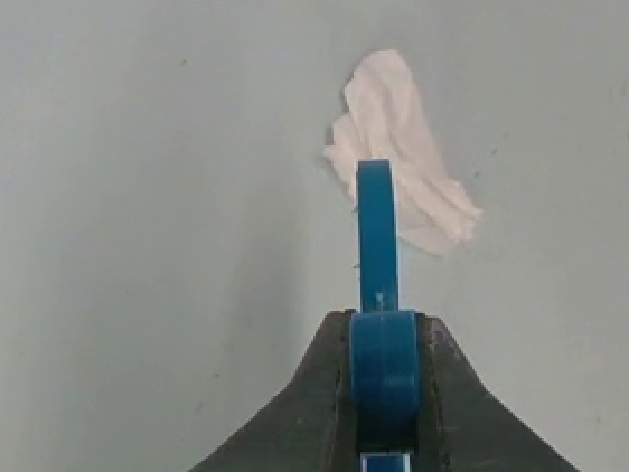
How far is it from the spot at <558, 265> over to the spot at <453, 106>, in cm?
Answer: 10.2 centimeters
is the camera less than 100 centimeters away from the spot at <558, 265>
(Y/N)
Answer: Y
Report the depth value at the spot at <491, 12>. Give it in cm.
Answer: 47.6 centimeters
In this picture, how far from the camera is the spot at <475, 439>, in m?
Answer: 0.090 meters
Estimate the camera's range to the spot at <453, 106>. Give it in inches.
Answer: 18.0 inches
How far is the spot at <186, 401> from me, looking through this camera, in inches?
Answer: 15.8 inches
